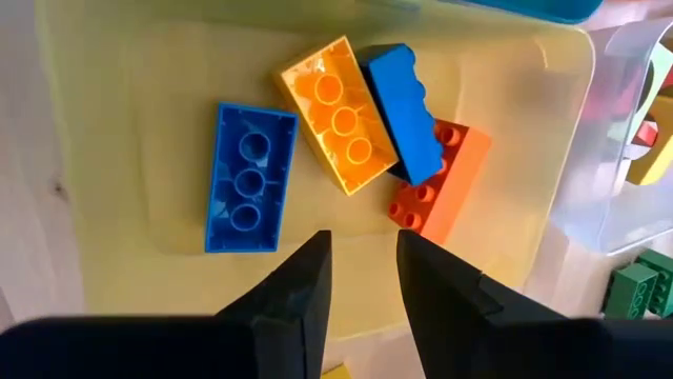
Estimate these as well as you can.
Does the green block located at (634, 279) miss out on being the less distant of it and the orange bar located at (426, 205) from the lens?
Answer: yes
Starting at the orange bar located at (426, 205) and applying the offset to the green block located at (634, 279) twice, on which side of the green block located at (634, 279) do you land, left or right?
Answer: right
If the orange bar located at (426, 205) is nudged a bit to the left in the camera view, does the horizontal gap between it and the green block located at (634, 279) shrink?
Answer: no
